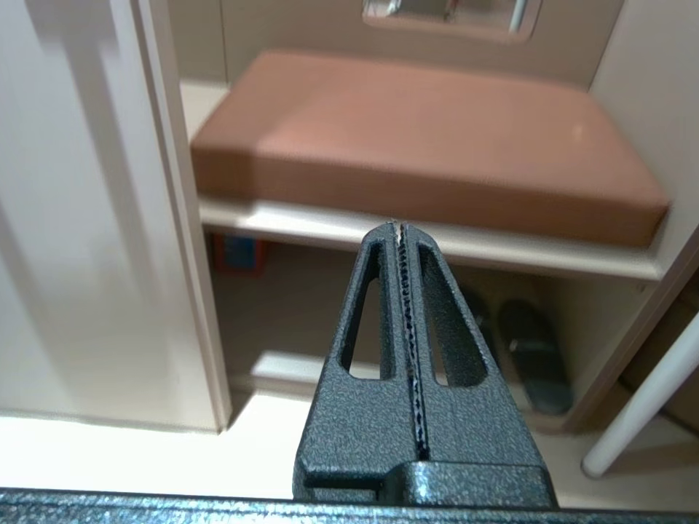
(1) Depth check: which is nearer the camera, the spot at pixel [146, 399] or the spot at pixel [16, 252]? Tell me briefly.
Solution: The spot at pixel [16, 252] is closer.
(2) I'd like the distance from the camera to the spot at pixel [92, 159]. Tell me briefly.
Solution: Around 51.7 centimetres.
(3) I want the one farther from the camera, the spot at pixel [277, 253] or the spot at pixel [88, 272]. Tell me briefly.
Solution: I'd go with the spot at pixel [277, 253].
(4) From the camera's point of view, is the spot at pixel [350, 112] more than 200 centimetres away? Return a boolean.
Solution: False
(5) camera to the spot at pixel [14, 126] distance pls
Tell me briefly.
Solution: Roughly 49.7 centimetres.
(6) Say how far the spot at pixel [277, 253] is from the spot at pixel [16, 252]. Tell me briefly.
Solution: ~59.9 centimetres
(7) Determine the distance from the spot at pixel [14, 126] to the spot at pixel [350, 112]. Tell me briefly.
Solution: 45.6 centimetres
